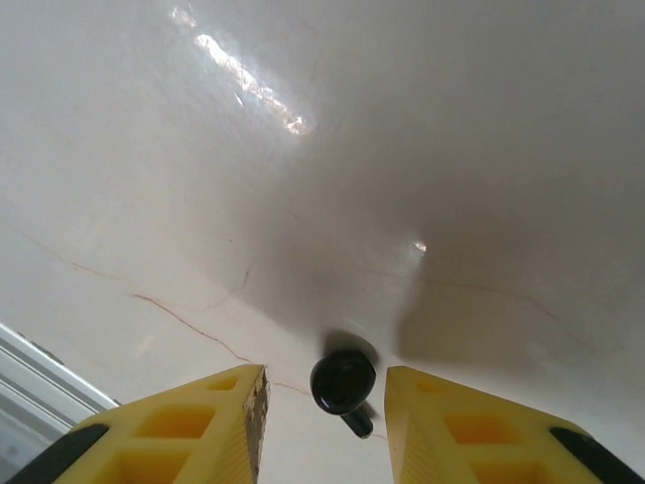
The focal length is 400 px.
| depth of the black earbud seen at (343, 383) | 9 cm |
